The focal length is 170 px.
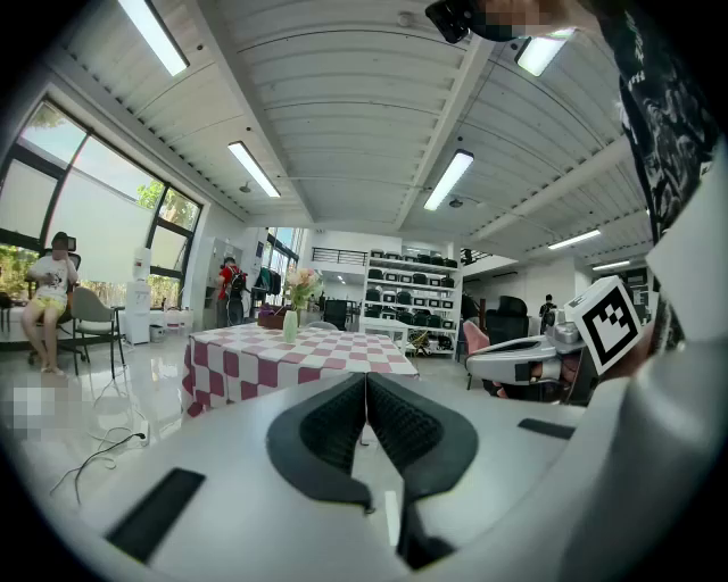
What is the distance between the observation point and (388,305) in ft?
10.614

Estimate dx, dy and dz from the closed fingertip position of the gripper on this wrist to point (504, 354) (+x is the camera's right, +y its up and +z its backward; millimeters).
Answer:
(146, -17, -41)

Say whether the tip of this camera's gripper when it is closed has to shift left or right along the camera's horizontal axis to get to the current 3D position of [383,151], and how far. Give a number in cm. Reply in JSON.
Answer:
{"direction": "right", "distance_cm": 25.0}

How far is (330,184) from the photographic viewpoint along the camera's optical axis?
2.633 m

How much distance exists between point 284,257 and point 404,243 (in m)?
3.873

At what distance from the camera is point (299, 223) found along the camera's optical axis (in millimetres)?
3764

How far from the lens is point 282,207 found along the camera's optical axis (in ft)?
11.439

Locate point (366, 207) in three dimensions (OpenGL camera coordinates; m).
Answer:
(0.060, 1.692, -3.292)

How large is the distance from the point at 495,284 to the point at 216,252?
7.722 meters

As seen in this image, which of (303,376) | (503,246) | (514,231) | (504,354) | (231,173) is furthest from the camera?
(503,246)

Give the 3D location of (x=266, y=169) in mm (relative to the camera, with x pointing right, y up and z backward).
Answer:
(-1574, 1959, -2229)

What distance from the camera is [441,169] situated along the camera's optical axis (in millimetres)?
1989

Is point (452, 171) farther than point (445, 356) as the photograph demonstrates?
No

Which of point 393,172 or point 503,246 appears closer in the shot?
point 393,172

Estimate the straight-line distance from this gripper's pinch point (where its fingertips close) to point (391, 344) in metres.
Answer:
0.745

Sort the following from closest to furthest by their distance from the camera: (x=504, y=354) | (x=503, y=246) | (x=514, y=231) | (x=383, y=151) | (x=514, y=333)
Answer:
(x=504, y=354) < (x=514, y=333) < (x=383, y=151) < (x=514, y=231) < (x=503, y=246)

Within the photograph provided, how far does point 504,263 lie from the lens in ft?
13.828

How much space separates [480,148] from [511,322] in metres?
1.988

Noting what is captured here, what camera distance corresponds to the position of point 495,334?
45.99 inches

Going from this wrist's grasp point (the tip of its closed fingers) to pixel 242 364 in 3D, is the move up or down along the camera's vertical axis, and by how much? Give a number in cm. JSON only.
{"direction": "down", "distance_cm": 17.7}

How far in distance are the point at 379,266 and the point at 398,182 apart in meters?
1.700

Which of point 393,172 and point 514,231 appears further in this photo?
point 514,231

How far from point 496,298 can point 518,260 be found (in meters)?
1.651

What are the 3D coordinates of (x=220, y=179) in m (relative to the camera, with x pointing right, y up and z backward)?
(-2.676, 2.079, -2.298)

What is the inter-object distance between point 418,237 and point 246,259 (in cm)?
447.8

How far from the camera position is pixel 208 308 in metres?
2.565

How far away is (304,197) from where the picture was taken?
288.7cm
